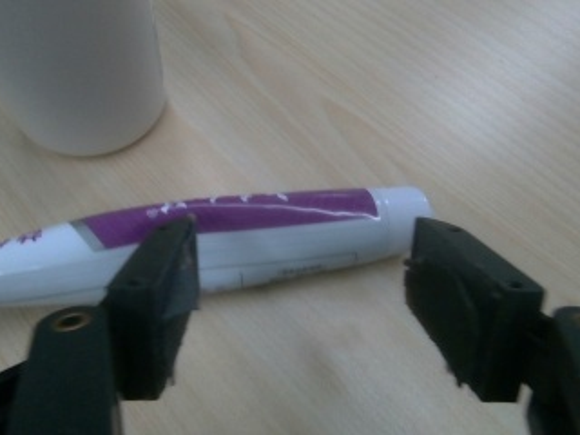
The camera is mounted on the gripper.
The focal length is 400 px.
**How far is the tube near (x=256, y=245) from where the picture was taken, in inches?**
5.6 in

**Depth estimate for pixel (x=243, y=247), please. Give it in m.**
0.142 m

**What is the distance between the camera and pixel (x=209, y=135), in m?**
0.192 m

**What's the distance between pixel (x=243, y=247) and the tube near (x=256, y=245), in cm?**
0.5 cm

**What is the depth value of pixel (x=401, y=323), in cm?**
16.3 cm

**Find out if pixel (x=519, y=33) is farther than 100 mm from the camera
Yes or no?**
yes

